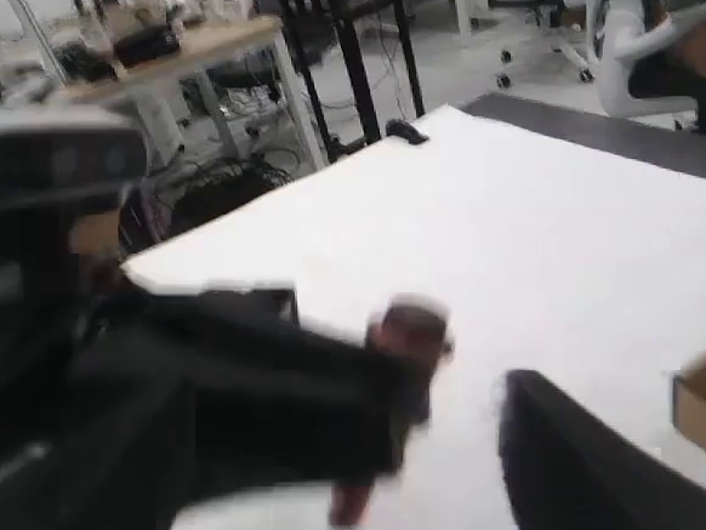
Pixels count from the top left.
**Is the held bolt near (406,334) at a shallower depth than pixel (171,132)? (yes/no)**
Yes.

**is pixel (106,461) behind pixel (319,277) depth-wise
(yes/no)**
No.

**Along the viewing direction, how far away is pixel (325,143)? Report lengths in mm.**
2431

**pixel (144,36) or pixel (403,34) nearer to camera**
pixel (144,36)

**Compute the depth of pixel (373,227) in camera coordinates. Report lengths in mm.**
566

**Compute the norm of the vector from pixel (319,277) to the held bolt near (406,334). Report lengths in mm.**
372

